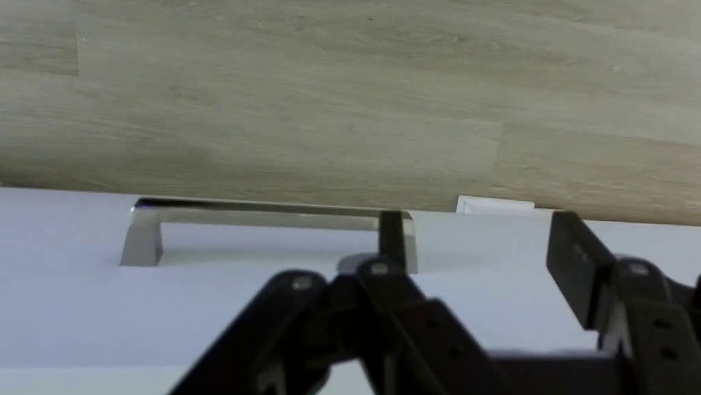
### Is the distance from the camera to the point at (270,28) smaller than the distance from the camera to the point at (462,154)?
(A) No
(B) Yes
B

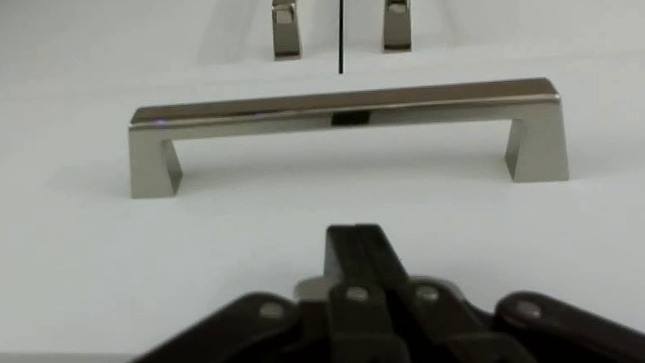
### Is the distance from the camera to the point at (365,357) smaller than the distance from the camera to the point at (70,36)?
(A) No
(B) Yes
B

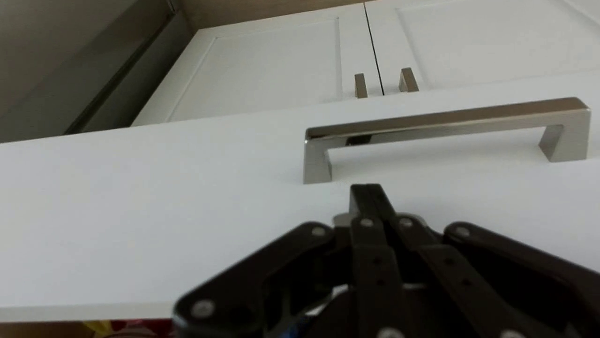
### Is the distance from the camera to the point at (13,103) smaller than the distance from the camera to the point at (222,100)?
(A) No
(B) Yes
B

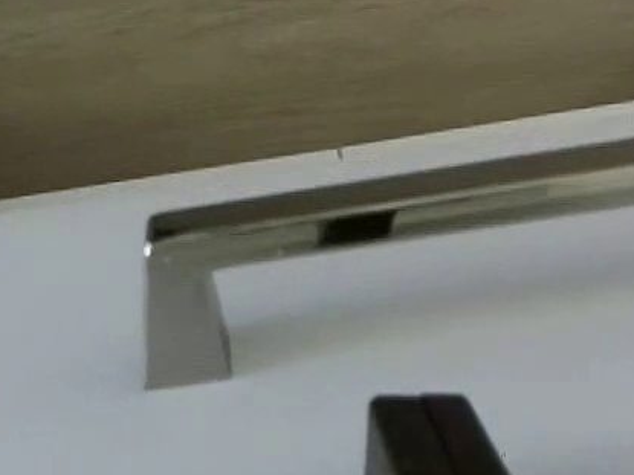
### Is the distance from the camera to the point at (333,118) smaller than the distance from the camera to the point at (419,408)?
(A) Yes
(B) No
B

